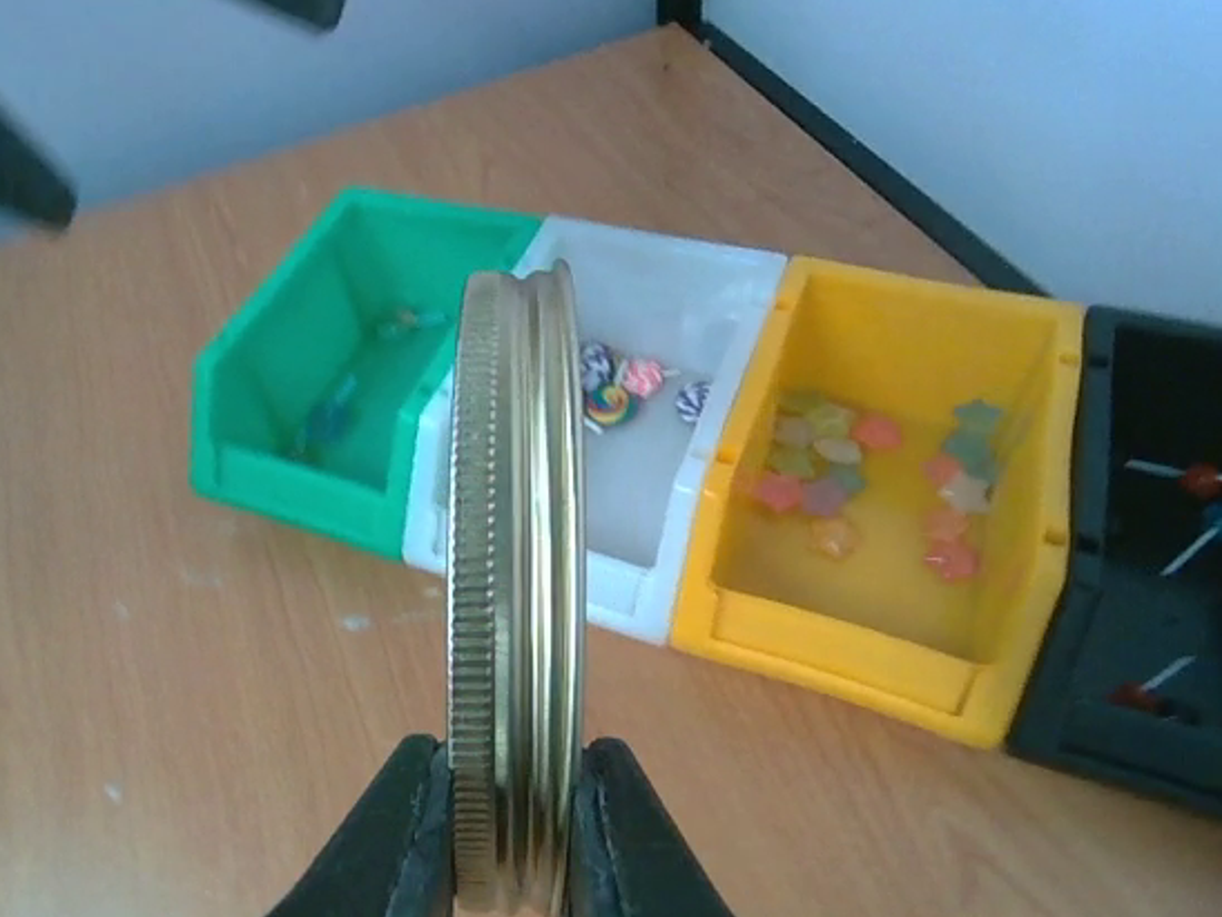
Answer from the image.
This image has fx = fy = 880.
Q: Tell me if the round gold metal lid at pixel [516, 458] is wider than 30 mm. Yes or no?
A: No
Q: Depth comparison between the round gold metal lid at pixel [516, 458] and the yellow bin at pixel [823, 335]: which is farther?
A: yellow bin
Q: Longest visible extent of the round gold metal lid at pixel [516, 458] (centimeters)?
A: 6.6
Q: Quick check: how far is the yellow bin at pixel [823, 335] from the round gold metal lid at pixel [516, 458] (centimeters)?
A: 36.0
